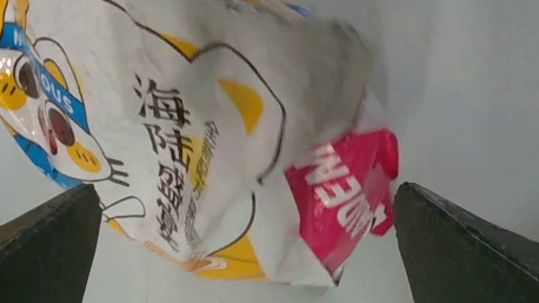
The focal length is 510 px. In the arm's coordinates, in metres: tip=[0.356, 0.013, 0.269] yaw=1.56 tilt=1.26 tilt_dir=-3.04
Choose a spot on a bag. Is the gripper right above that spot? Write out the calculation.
Bag: at (168, 83)
Going straight down, the gripper lands at: (365, 267)
Gap right in the image ≈ -0.038 m
Gap up in the image ≈ 0.049 m
Image right, in the arm's axes = (cos(yaw), sin(yaw)) = (cos(1.56), sin(1.56)) = (0.011, 1.000)
Image up, in the arm's axes = (-sin(yaw), cos(yaw)) = (-1.000, 0.011)
Move = gap right × image right + gap up × image up = -0.038 × (0.011, 1.000) + 0.049 × (-1.000, 0.011) = (-0.049, -0.037) m
New position = tip + move = (0.356, 0.013) + (-0.049, -0.037) = (0.307, -0.024) m
Length of the move = √((-0.049)² + (-0.037)²) = 0.061 m
Lined up (within 0.02 m)? 0.061 ≥ 0.02, so no
